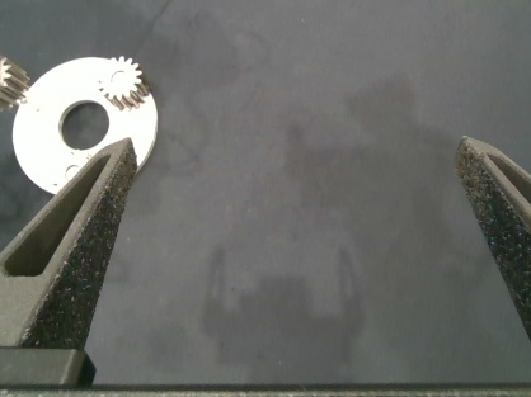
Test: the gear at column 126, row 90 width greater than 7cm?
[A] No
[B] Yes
[A] No
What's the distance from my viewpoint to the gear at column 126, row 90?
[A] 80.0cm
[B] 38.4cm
[B] 38.4cm
